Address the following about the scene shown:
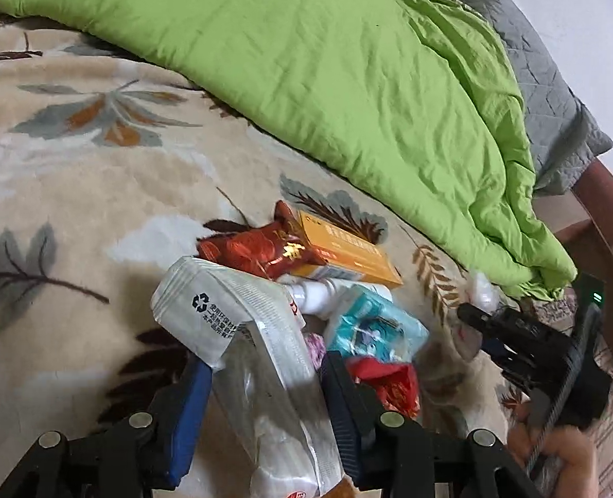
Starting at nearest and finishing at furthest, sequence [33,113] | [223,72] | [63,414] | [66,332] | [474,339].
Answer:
[63,414] < [66,332] < [33,113] < [474,339] < [223,72]

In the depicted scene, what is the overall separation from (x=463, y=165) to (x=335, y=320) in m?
0.49

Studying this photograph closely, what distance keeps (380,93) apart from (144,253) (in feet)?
1.34

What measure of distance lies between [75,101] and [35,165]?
9.2cm

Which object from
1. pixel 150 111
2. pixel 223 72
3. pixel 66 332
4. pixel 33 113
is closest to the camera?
pixel 66 332

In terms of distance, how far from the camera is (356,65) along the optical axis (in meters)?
0.39

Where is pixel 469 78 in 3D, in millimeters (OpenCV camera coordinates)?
(348, -357, 527)

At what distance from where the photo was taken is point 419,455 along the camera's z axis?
62mm

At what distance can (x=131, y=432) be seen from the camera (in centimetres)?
6.2

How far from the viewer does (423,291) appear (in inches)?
13.87

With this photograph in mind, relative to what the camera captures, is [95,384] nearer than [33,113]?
Yes

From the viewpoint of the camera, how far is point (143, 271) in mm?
151

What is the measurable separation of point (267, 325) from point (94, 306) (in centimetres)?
8.9

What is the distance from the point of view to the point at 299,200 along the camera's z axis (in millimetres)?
307

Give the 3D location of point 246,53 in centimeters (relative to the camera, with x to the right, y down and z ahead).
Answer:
(-6.1, -22.7, 30.9)

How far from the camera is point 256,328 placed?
0.10 meters

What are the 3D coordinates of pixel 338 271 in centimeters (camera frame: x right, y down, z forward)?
(2.3, 1.6, 22.6)

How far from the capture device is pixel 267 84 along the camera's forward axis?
328mm

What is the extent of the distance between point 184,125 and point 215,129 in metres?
0.04

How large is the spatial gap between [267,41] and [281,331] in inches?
13.75

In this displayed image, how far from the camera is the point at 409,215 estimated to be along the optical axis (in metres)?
0.43

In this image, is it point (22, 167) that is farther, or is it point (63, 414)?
point (22, 167)

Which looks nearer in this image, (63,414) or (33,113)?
(63,414)
